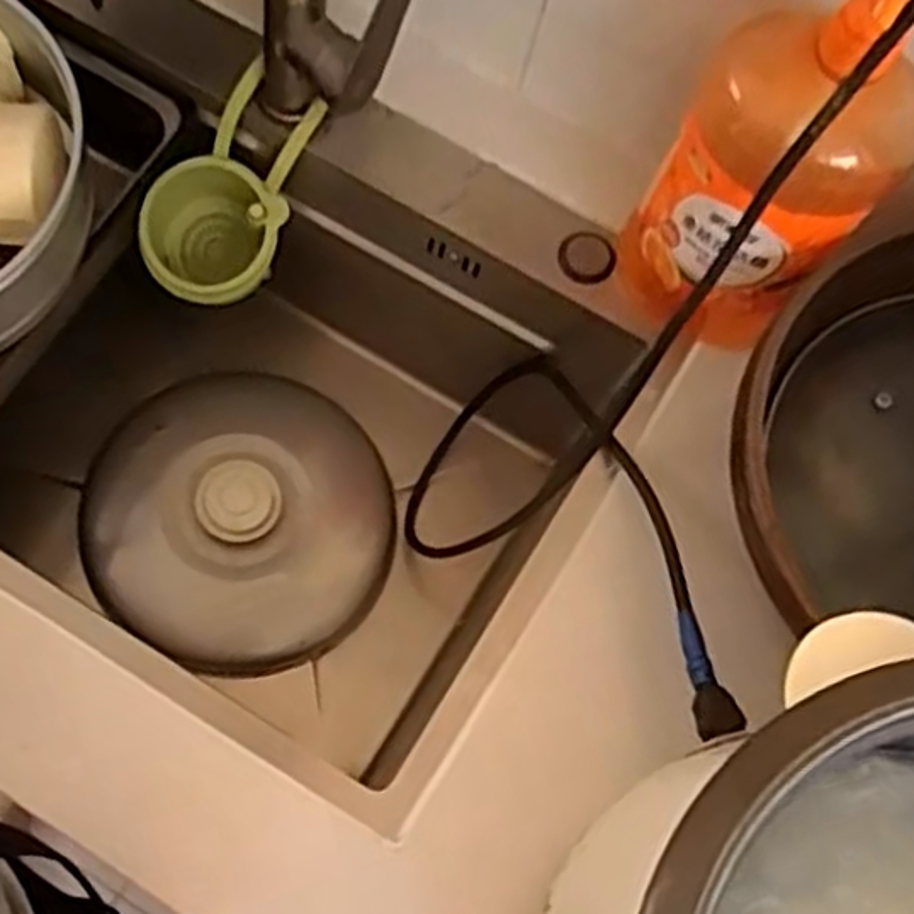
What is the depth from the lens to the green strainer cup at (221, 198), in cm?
76.8
